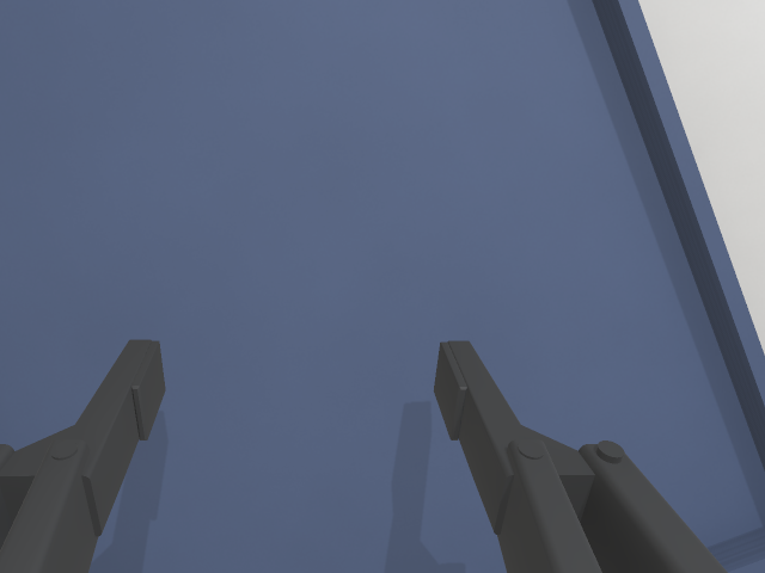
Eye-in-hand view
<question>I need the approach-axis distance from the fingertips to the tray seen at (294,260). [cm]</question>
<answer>3.1 cm.</answer>
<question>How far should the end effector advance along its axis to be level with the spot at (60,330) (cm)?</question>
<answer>2.7 cm.</answer>
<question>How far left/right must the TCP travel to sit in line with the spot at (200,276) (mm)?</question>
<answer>30 mm left.</answer>
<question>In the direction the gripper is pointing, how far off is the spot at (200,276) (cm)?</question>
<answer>3.0 cm.</answer>
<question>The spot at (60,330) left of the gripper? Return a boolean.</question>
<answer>True</answer>
